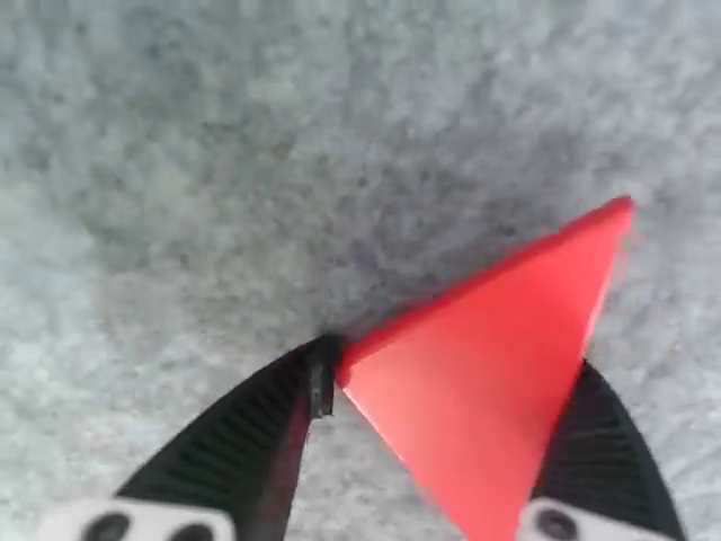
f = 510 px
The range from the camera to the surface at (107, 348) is 12 centimeters.
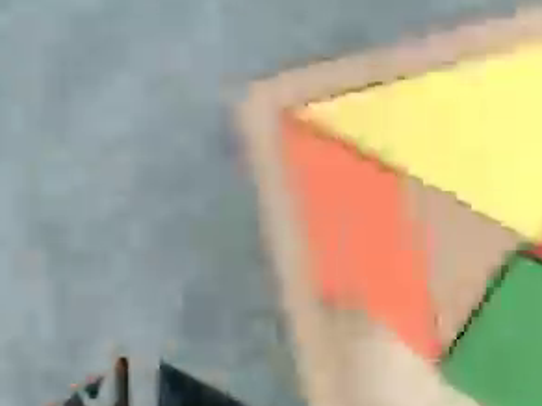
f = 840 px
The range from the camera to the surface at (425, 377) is 19 centimeters.
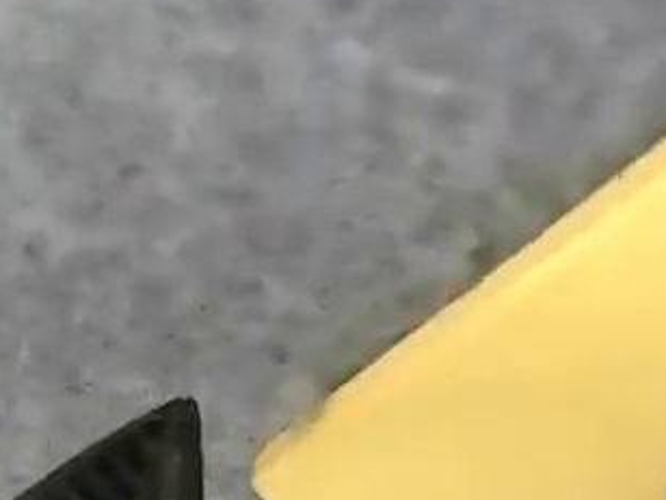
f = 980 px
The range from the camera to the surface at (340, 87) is 10 centimeters.
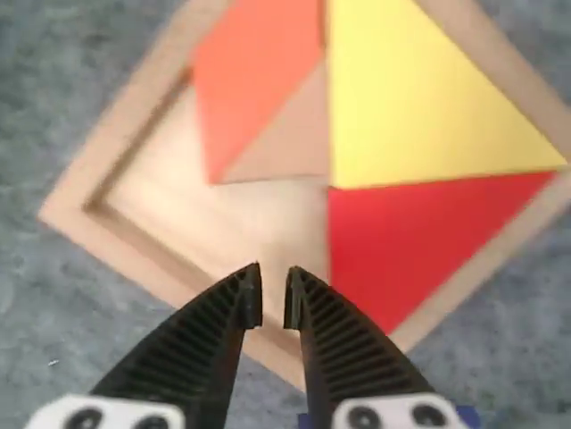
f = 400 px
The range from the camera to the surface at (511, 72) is 11 centimeters.
